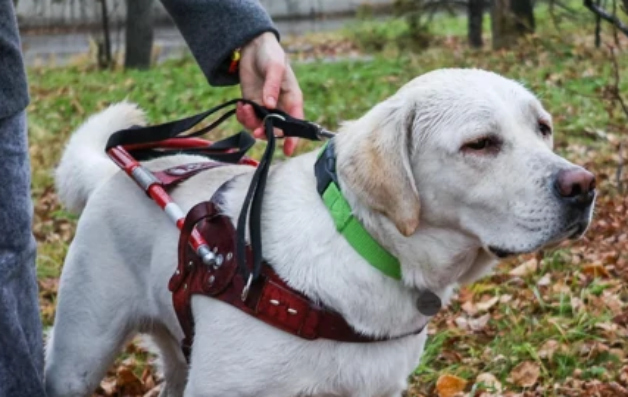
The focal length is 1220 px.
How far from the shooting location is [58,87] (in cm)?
1327

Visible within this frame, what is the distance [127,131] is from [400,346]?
110cm

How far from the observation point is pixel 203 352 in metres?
2.97

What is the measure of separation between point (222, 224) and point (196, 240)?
0.26 feet

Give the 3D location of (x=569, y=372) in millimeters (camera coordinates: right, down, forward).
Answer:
(1034, 704, 4866)

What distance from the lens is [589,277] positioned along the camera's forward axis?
19.1ft

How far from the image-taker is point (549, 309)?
215 inches

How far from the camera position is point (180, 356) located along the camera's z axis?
372cm

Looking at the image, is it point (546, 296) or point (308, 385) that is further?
point (546, 296)

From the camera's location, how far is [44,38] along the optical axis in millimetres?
23615

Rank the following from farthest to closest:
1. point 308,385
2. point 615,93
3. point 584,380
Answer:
point 615,93, point 584,380, point 308,385

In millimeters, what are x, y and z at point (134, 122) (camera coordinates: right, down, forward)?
(-585, -246, 3996)

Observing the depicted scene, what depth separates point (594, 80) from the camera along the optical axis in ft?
36.5

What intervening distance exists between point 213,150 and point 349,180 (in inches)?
34.0

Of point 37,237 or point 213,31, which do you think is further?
point 37,237

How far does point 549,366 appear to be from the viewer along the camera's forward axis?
4950 millimetres

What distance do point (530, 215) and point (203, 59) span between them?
3.72 ft

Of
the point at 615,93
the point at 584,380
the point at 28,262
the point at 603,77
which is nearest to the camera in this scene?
the point at 28,262

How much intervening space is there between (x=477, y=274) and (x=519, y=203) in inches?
12.7

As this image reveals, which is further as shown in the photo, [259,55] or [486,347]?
[486,347]

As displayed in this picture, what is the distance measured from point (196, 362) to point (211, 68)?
884 mm

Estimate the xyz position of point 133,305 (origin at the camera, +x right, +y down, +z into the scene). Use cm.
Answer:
(-51, 30, 346)

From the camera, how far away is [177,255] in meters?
3.20
